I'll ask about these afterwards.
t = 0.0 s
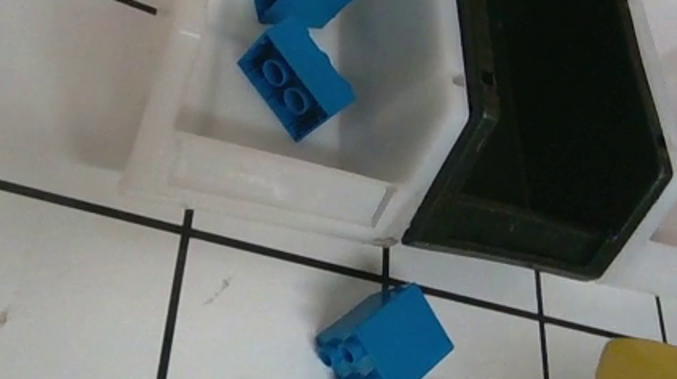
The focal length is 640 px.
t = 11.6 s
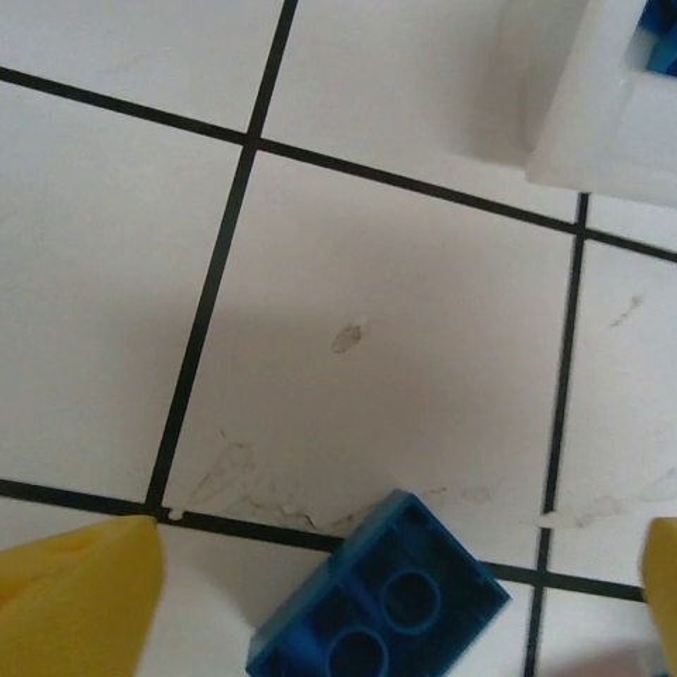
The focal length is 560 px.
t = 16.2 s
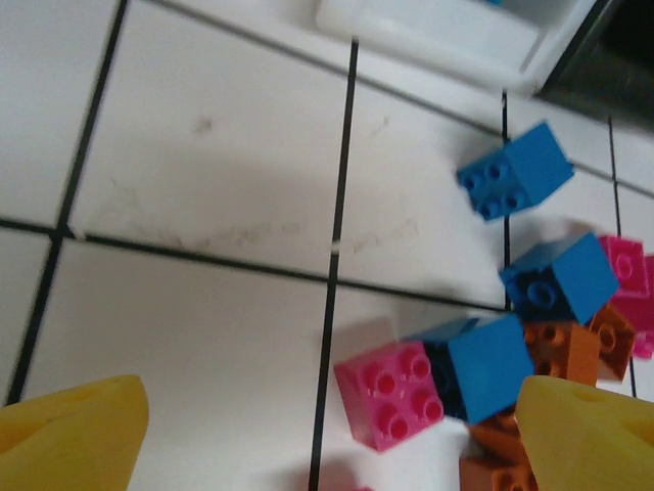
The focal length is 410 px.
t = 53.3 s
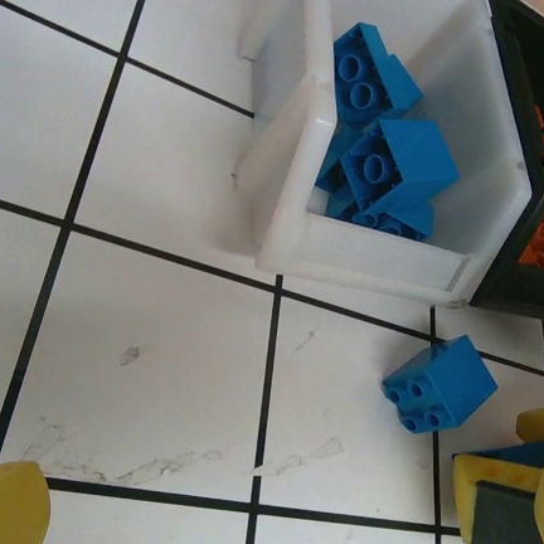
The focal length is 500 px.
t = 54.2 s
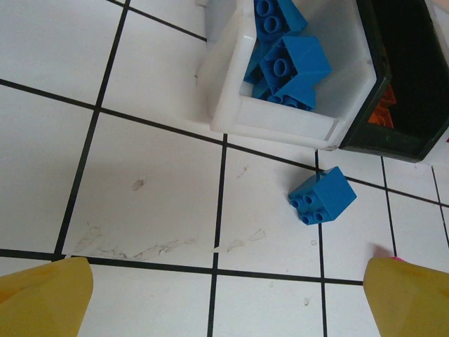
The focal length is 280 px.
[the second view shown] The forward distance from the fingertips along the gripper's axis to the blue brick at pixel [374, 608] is 0.3 in.
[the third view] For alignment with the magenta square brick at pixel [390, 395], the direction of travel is right.
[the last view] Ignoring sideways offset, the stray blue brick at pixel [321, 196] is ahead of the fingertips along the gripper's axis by 4.7 in.
